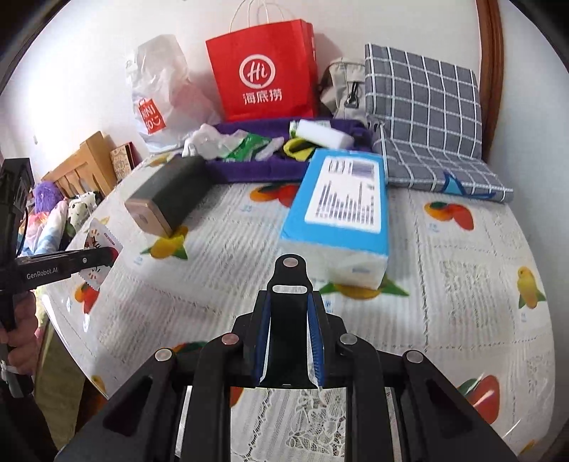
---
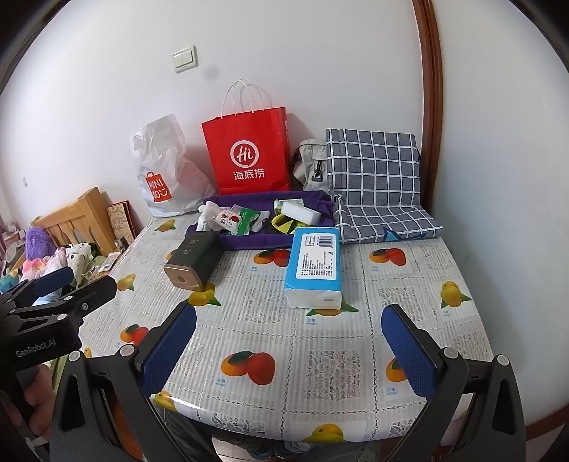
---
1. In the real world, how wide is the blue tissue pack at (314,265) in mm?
About 89 millimetres
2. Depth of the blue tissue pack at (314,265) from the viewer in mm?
About 361 millimetres
